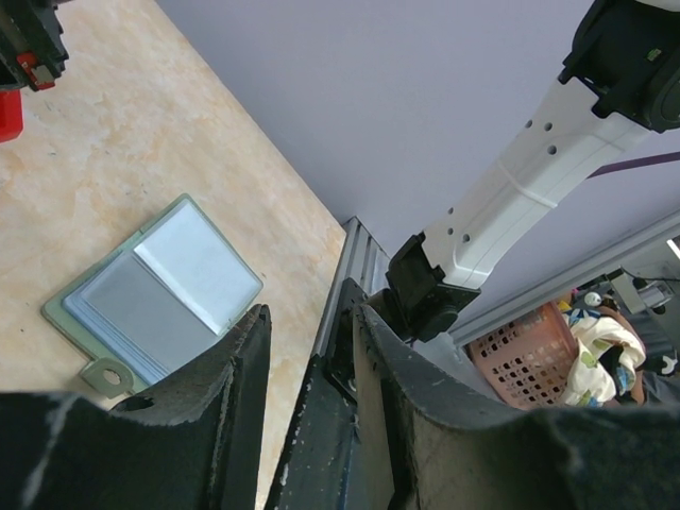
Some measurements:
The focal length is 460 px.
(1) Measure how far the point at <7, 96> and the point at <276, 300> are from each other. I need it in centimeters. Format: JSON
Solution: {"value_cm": 28.1}
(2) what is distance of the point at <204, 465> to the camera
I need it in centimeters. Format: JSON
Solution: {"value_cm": 5.7}
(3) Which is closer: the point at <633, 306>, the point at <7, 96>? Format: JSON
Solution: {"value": "point at <7, 96>"}
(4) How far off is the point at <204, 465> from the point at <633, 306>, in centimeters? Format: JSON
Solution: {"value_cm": 108.1}
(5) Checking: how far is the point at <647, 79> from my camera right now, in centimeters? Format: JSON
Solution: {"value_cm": 31.2}
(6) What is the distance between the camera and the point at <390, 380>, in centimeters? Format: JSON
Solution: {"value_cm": 8.6}
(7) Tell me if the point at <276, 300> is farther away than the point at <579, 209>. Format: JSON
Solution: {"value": false}
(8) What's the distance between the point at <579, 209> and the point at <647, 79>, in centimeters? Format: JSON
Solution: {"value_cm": 48.5}
